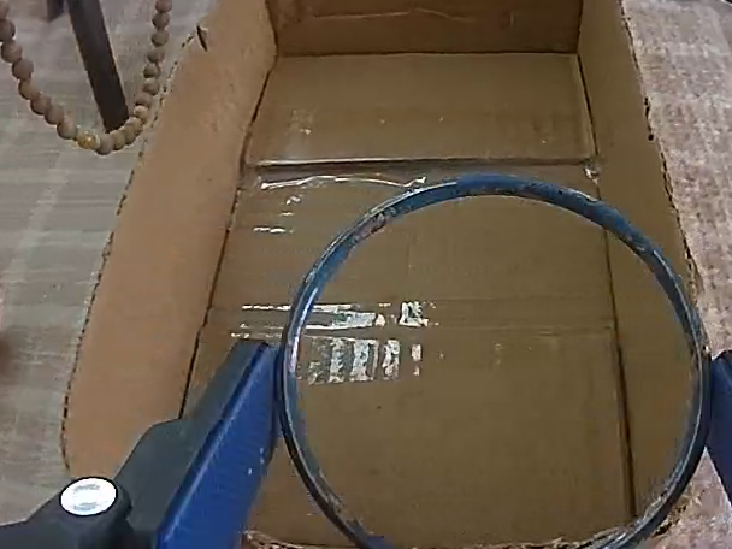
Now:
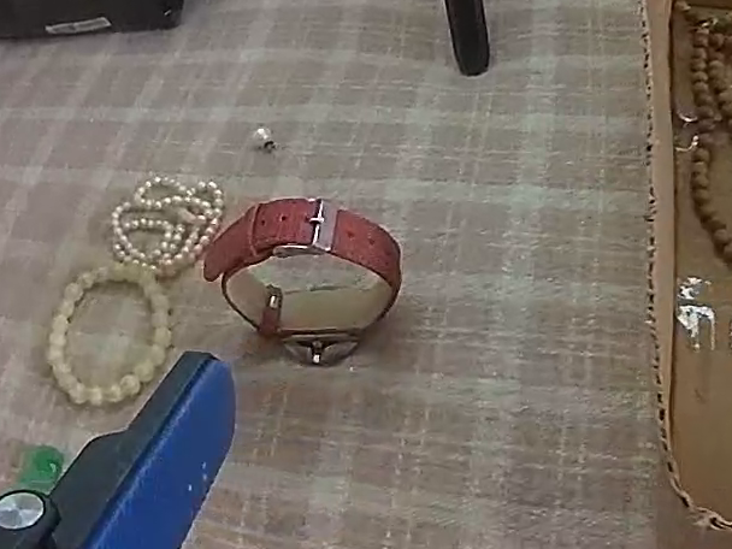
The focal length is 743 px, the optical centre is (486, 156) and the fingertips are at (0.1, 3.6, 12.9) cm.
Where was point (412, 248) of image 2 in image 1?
[27, 287]
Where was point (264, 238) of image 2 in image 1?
out of view
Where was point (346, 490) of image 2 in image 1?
out of view
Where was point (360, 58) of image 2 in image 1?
[27, 125]
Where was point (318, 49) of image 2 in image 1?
[0, 120]
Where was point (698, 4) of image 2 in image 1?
[299, 53]
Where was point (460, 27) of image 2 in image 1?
[100, 93]
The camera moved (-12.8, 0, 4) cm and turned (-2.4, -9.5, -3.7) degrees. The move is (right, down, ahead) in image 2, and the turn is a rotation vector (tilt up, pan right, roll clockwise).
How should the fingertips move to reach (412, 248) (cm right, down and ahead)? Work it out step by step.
In image 1: (27, 287)
Lens distortion: too large to triangulate
Depth by eye ≈ 26.7 cm
Right of the camera = (x − centre x) × depth ÷ focal length = (412 − 486) × 26.7 ÷ 743 = -2.7 cm
Down from the camera = (y − centre y) × depth ÷ focal length = (248 − 156) × 26.7 ÷ 743 = 3.3 cm
From the fingertips = (right, down, depth) − fingertips = (-2.7, 3.3, 26.7) − (0.1, 3.6, 12.9) = (-2.8, -0.3, 13.8) cm
Between the fingers? no
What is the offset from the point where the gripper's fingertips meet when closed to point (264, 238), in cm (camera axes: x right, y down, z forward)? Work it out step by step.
In image 1: out of view, so can't triangulate
Depth by eye ≈ 21.3 cm
Right of the camera ≈ -6.6 cm
Down from the camera ≈ 2.4 cm
From the fingertips = (right, down, depth) − fingertips = (-6.6, 2.4, 21.3) − (0.1, 3.6, 12.9) = (-6.7, -1.2, 8.4) cm
Between the fingers? no
